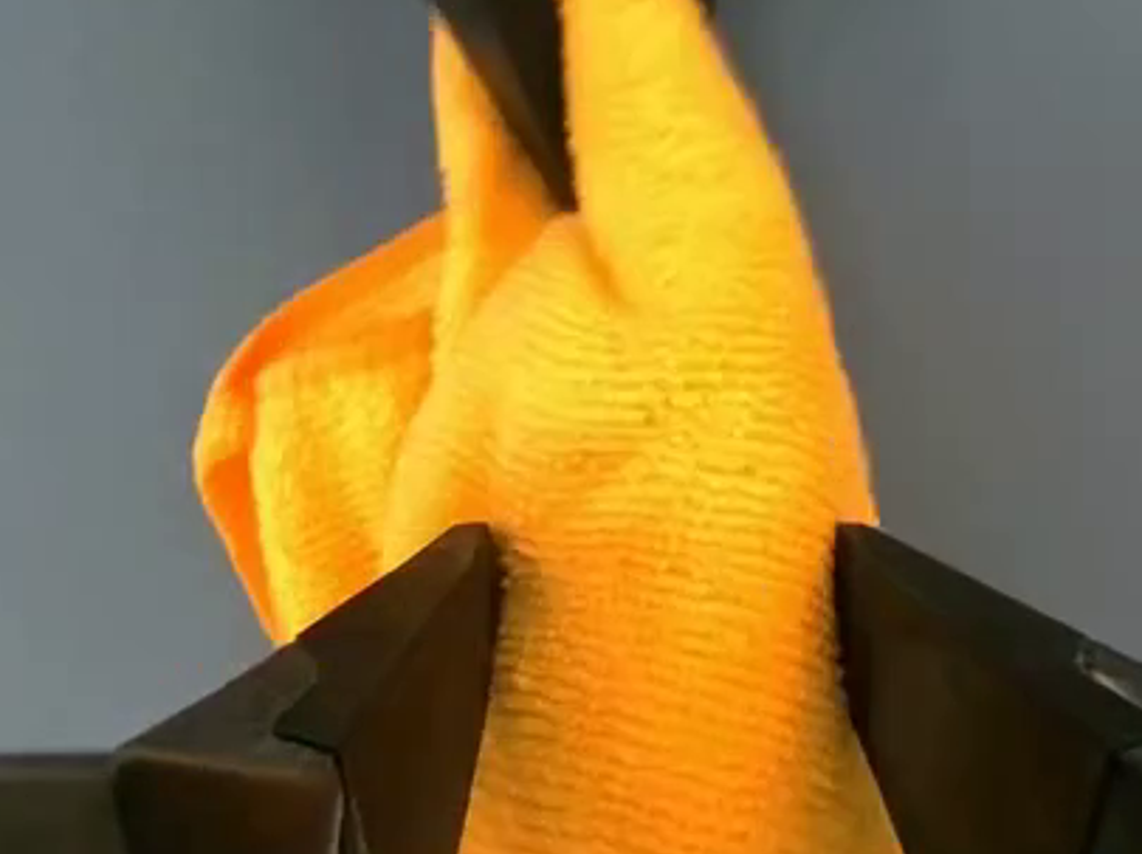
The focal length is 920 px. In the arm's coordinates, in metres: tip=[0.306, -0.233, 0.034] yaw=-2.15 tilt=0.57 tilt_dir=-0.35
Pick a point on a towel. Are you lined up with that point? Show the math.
Towel: at (621, 486)
Going straight down, the gripper lands at: (656, 570)
Gap right in the picture ≈ -0.004 m
Gap up in the picture ≈ 0.009 m
Picture right, in the arm's axes = (cos(yaw), sin(yaw)) = (cos(-2.15), sin(-2.15)) = (-0.547, -0.837)
Picture up, in the arm's axes = (-sin(yaw), cos(yaw)) = (0.837, -0.547)
Move = gap right × picture right + gap up × picture up = -0.004 × (-0.547, -0.837) + 0.009 × (0.837, -0.547) = (0.010, -0.002) m
New position = tip + move = (0.306, -0.233) + (0.010, -0.002) = (0.316, -0.235) m
Length of the move = √(0.010² + (-0.002)²) = 0.010 m
Lined up (within 0.02 m)? 0.010 < 0.02, so yes
